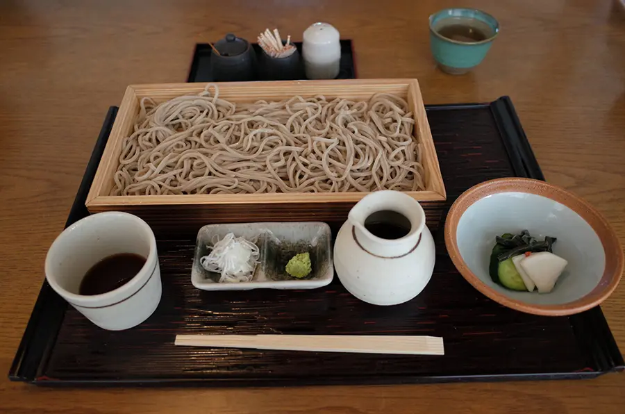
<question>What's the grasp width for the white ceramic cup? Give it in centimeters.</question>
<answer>8.5 centimeters</answer>
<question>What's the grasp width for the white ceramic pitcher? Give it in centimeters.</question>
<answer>7.6 centimeters</answer>
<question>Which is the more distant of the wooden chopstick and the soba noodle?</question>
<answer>the soba noodle</answer>
